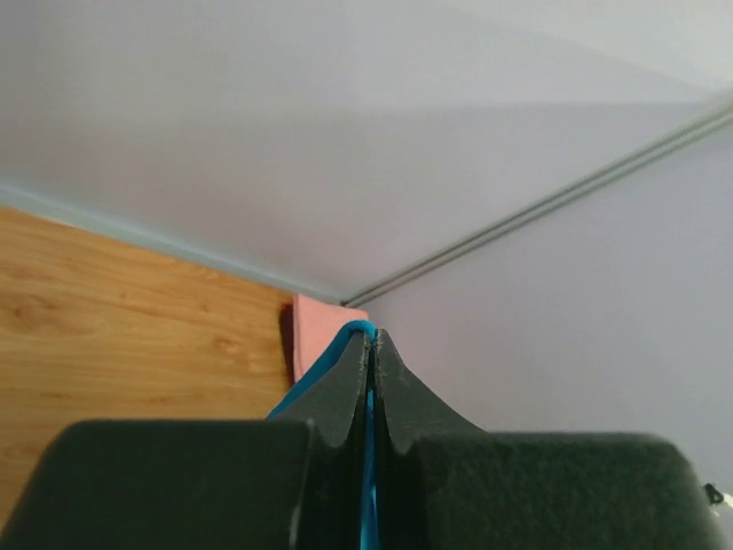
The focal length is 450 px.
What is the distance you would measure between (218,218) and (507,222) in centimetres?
60.8

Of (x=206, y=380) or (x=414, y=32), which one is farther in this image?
(x=206, y=380)

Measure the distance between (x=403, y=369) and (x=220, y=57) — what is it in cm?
53.1

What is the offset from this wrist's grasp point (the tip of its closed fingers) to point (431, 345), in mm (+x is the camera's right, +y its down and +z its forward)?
(135, 138, 909)

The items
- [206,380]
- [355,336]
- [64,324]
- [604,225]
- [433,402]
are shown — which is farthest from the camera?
[604,225]

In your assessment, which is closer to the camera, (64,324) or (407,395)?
(407,395)

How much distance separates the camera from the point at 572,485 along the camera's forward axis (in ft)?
0.100

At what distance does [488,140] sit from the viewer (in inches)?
29.24

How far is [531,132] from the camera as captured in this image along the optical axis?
0.745 metres

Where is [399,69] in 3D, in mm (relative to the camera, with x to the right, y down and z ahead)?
(32, -273, 581)

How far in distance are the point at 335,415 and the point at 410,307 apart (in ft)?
3.414

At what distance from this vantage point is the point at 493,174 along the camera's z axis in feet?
2.733

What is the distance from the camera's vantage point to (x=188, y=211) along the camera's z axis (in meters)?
0.754

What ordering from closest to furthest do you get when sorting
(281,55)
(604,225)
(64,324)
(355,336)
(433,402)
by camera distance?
(433,402) < (355,336) < (281,55) < (64,324) < (604,225)

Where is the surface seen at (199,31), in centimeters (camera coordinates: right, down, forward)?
(-19.2, -27.1, 48.6)

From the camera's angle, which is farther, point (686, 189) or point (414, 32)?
point (686, 189)

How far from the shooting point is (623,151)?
844 mm

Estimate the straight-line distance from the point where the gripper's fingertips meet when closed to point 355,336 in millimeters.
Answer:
12

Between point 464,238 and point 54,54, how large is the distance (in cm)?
79.9

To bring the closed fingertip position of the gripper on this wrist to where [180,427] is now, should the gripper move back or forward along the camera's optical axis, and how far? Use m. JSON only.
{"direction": "back", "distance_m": 0.116}

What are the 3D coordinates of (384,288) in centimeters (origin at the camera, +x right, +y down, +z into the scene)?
(2.5, 2.5, 115.4)

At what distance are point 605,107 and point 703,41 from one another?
14.4 cm

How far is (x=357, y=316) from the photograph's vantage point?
1119 millimetres

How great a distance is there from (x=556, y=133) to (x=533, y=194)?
174 mm

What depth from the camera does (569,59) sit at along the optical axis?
0.619 meters

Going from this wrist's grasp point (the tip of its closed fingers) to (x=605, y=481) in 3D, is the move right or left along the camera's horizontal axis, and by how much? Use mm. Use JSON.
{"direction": "right", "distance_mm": 17}

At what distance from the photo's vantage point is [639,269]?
0.835 m
